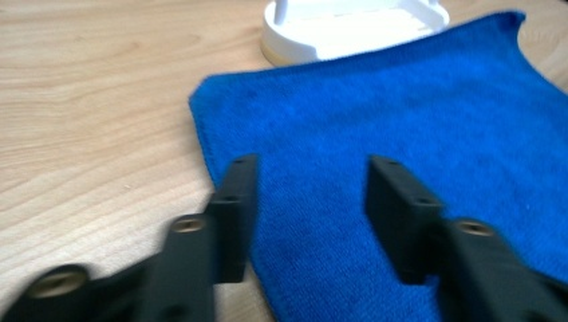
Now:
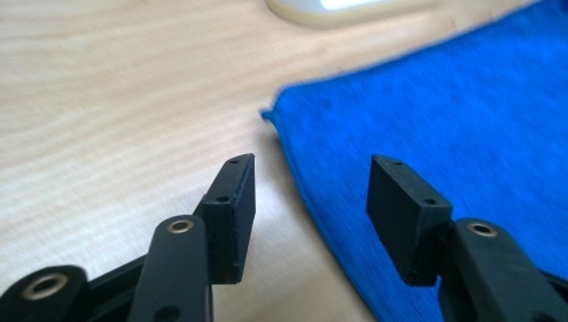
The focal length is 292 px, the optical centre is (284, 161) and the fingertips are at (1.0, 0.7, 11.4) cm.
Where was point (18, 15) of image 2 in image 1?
[6, 62]
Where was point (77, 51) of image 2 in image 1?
[60, 102]
